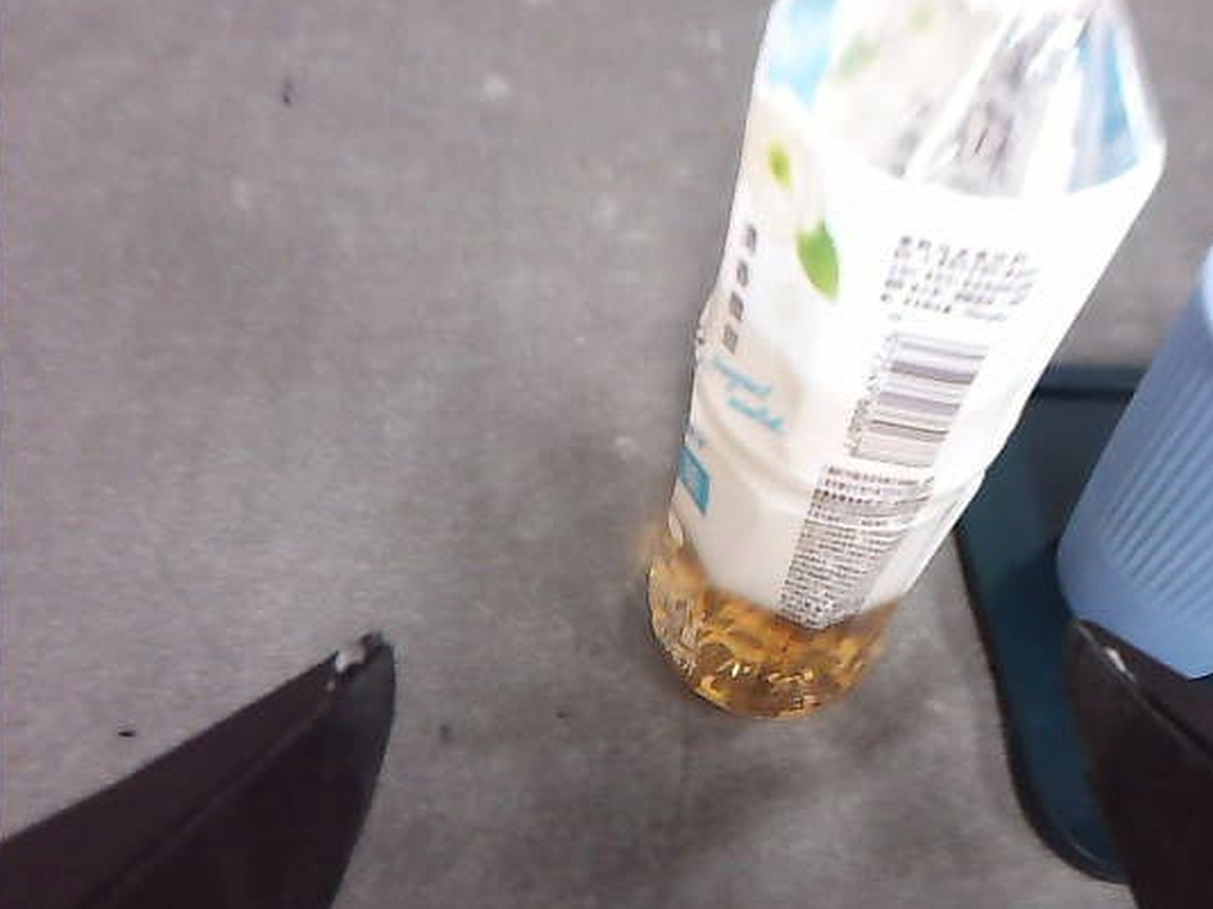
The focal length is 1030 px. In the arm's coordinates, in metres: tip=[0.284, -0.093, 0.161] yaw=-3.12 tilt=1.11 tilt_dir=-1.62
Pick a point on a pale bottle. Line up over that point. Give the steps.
Pale bottle: pixel (910, 300)
Spot straight below the gripper: below the picture
Gap right in the picture ≈ 0.023 m
Gap up in the picture ≈ 0.053 m
Picture right, in the arm's axes = (cos(yaw), sin(yaw)) = (cos(-3.12), sin(-3.12)) = (-1.000, -0.022)
Picture up, in the arm's axes = (-sin(yaw), cos(yaw)) = (0.022, -1.000)
Move = gap right * picture right + gap up * picture up = 0.023 * (-1.000, -0.022) + 0.053 * (0.022, -1.000) = (-0.022, -0.054) m
New position = tip + move = (0.284, -0.093) + (-0.022, -0.054) = (0.262, -0.147) m
Length of the move = sqrt((-0.022)^2 + (-0.054)^2) = 0.058 m
Lined up before the move (within 0.02 m)? 0.058 >= 0.02, so no
